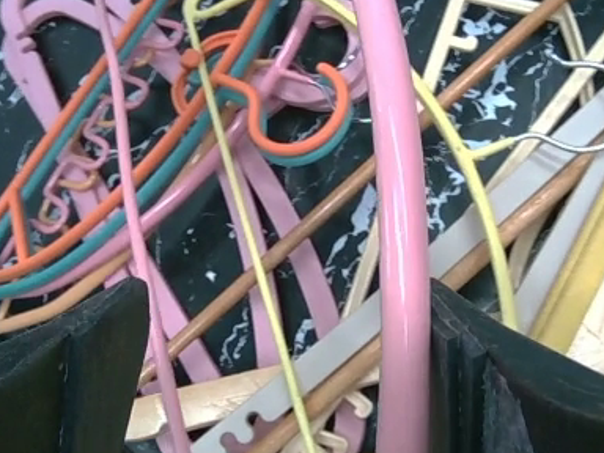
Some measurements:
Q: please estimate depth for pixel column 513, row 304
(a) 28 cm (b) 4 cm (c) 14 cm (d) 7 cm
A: (a)
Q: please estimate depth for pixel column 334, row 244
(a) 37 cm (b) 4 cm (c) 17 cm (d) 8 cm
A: (a)
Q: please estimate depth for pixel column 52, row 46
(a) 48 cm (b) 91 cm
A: (a)
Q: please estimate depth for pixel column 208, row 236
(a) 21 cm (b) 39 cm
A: (b)
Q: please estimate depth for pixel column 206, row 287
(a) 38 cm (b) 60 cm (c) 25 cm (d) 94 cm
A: (a)
